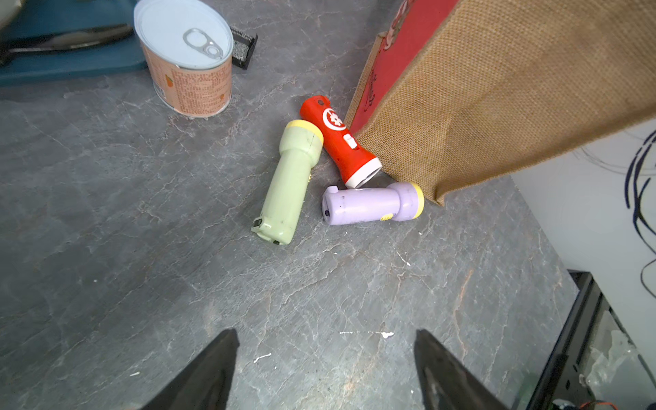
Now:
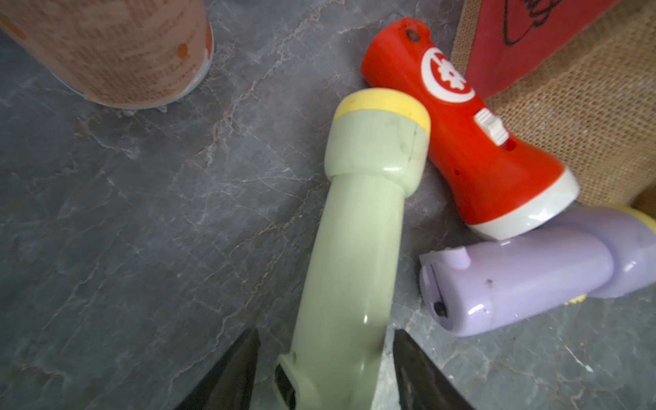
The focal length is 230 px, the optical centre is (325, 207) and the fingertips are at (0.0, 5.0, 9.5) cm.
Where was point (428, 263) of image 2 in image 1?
[324, 196]
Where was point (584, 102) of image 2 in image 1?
[393, 137]
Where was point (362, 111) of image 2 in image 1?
[294, 127]
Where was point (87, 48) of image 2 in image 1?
[192, 92]
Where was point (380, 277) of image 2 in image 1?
[298, 190]
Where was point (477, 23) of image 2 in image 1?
[360, 100]
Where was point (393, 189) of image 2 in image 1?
[305, 156]
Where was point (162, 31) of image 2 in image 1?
[218, 89]
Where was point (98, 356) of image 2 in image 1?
[173, 213]
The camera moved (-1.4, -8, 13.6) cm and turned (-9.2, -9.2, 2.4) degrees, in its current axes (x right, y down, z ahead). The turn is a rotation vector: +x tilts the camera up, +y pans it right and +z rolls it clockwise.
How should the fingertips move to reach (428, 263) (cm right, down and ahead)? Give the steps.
Match in image 1: (324, 196)
Lens distortion: small
Without the rotation = (324, 196) rotated by (9.2, 9.2, -2.4) degrees = (360, 157)
Disparity in y = 157 - 263 = -106 px
Pixels from centre = 157 - 207 = -50 px
Depth = (focal length * move down - pixels from centre * move ahead) / disparity = (230 * (-8) - (-50) * 13.6) / (-106) = (-1840 - (-680)) / (-106) = -1160 / (-106) = 10.9 cm
Right of the camera: about 4.9 cm
Down from the camera: about 2.5 cm
From the fingertips = (right, down, depth) - fingertips = (4.9, 2.5, 10.9) - (0.0, 5.0, 9.5) = (4.9, -2.5, 1.4) cm
If I closed now, would that point be between the fingertips? no
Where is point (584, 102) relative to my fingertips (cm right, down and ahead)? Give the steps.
Match in image 1: (393, 137)
Lens distortion: small
Without the rotation = (393, 137) rotated by (9.2, 9.2, -2.4) degrees = (438, 84)
Disparity in x = 438 - 584 = -146 px
Pixels from centre = 438 - 325 = 113 px
Depth = (focal length * move right - pixels from centre * move ahead) / disparity = (230 * (-1.4) - 113 * 13.6) / (-146) = (-322 - 1536.8) / (-146) = -1858.8 / (-146) = 12.7 cm
Right of the camera: about 14.4 cm
Down from the camera: about -5.5 cm
From the fingertips = (right, down, depth) - fingertips = (14.4, -5.5, 12.7) - (0.0, 5.0, 9.5) = (14.4, -10.5, 3.2) cm
If I closed now, would that point be between the fingertips? no
